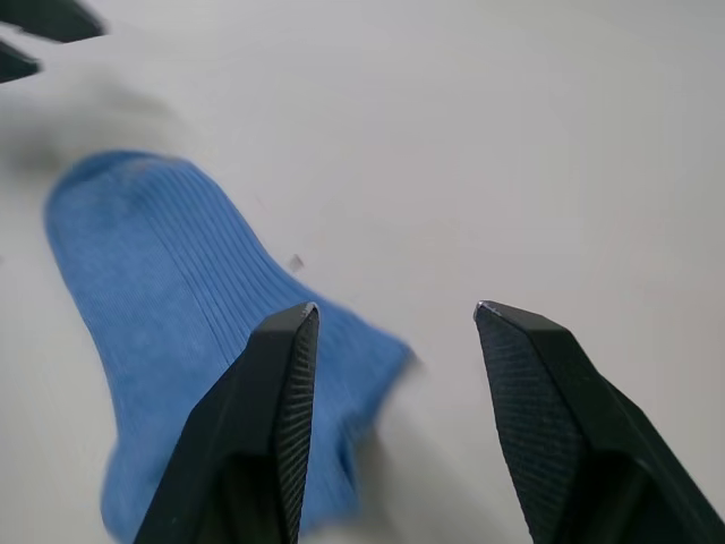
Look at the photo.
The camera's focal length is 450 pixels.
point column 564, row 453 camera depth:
2.4 in
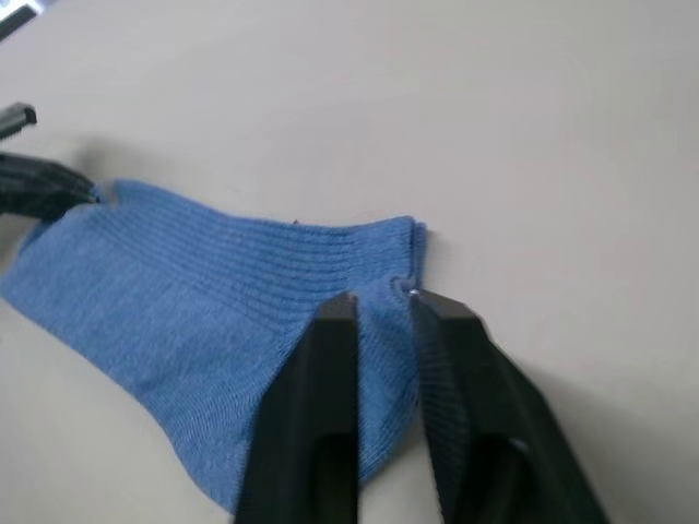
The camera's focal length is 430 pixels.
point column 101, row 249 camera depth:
7.6 in
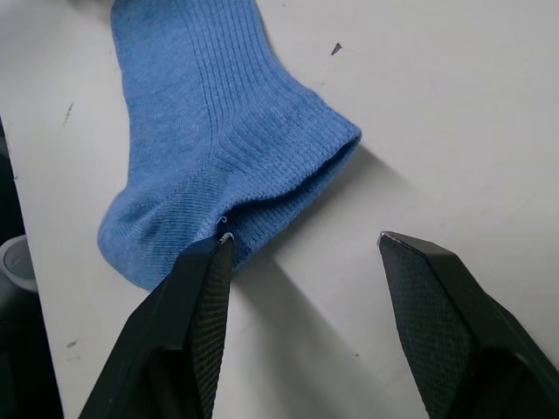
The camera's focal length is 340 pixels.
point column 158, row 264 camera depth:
4.8 in
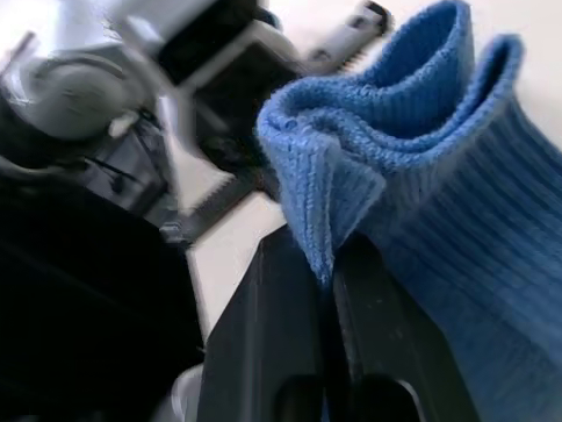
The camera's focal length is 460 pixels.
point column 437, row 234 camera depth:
4.1 in
